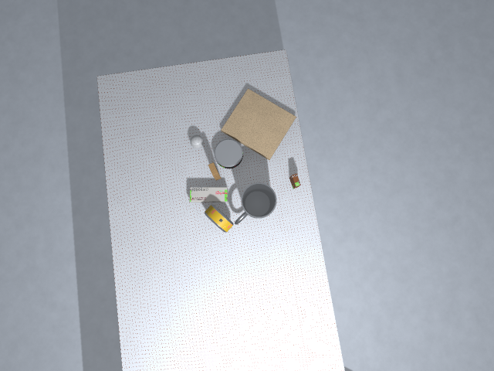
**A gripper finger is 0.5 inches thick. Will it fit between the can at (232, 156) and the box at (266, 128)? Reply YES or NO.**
NO.

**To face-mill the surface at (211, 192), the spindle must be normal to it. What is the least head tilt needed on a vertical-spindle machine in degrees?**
0°.

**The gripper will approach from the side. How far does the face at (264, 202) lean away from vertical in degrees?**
90°.

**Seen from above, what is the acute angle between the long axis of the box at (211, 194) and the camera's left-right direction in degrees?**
1°.

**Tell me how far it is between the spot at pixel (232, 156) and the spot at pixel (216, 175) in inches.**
3.4 inches.

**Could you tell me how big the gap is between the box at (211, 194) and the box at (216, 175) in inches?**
0.9 inches.

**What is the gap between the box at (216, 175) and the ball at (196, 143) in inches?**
3.0 inches.

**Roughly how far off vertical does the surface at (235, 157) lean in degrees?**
89°.

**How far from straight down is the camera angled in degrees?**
8°.

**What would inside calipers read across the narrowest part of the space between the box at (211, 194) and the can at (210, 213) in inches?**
0.4 inches.

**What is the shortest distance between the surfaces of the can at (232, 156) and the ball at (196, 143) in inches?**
1.6 inches.

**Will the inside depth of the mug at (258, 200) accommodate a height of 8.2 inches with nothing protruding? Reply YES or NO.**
NO.

